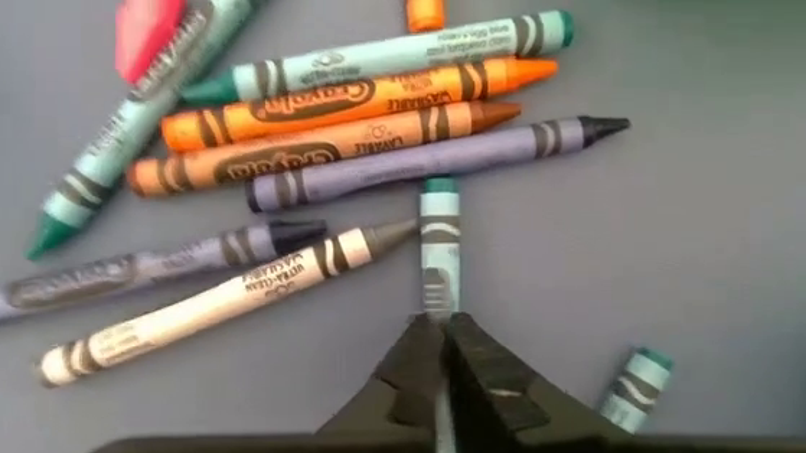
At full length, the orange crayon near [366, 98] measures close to 3.7 inches.
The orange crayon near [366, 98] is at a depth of 4.2 inches.
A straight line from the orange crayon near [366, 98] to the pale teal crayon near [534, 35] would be 1.7 inches long.
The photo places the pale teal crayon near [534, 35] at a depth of 4.3 inches.
